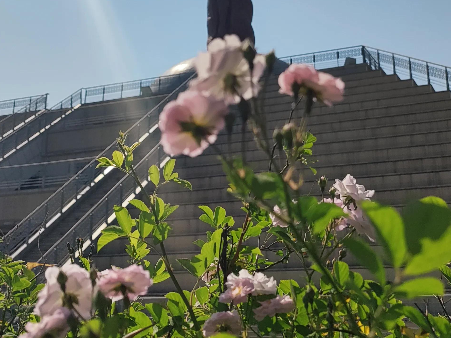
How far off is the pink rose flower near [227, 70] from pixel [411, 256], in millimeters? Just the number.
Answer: 185
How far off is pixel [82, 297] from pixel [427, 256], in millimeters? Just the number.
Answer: 263
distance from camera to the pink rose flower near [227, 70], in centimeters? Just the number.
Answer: 49.7
